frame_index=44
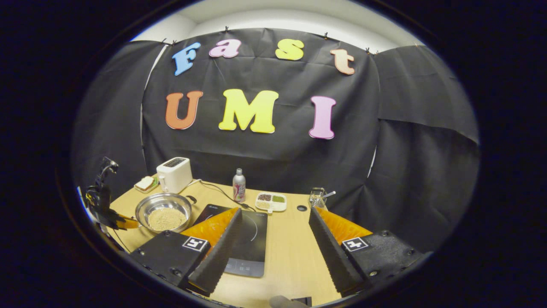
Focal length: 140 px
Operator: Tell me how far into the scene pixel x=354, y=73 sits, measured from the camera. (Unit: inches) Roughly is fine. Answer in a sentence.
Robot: I'd say 28 inches.
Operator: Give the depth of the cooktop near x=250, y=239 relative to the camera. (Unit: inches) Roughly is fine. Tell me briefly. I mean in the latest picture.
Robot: Approximately 15 inches.
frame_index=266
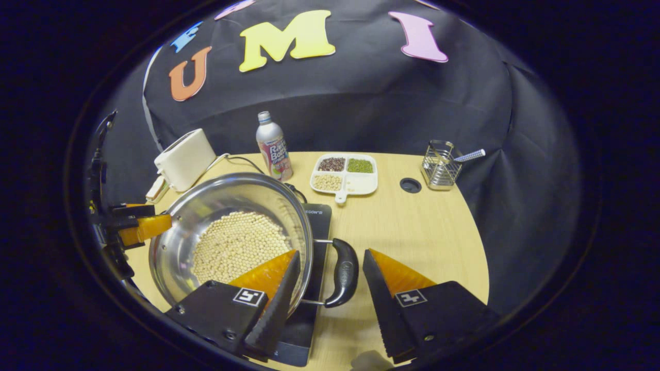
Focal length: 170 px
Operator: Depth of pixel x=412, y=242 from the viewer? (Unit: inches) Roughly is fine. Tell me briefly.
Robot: About 10 inches.
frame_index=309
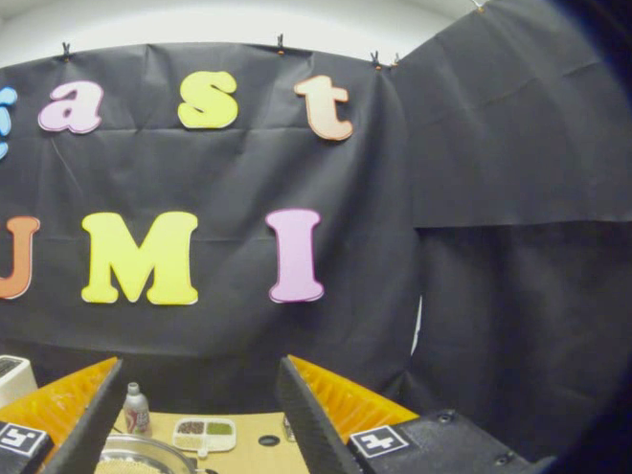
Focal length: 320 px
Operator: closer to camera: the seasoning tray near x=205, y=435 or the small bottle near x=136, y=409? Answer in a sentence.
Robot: The closer one is the small bottle.
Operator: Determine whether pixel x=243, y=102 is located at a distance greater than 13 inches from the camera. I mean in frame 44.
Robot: Yes.
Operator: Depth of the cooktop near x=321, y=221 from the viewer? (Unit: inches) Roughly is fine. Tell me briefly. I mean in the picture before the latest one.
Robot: 10 inches, roughly.
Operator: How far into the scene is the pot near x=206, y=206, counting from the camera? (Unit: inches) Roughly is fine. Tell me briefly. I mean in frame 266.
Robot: Approximately 9 inches.
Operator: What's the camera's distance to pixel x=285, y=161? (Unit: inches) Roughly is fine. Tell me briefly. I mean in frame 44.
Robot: 35 inches.
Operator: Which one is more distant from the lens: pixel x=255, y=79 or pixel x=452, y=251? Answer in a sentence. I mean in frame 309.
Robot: Pixel x=255, y=79 is the more distant one.
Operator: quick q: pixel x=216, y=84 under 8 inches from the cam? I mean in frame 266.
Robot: No.
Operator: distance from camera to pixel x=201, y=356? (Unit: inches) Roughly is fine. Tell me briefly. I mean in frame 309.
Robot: Maybe 33 inches.
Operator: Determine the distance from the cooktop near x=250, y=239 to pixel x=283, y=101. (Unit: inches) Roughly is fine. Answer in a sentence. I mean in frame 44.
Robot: My estimate is 33 inches.
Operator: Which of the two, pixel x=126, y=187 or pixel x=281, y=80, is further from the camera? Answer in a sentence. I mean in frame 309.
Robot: Pixel x=281, y=80 sits farther back.
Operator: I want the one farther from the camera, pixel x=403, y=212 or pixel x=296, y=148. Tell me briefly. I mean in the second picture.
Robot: Looks like pixel x=296, y=148.
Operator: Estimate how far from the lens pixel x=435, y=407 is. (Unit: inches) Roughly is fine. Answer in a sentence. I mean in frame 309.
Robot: The depth is 33 inches.
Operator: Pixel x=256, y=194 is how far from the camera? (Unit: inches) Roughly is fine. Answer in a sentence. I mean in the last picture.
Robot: It's 37 inches away.
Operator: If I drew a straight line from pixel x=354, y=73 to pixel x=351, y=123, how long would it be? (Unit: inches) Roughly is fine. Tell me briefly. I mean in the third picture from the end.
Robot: ~18 inches
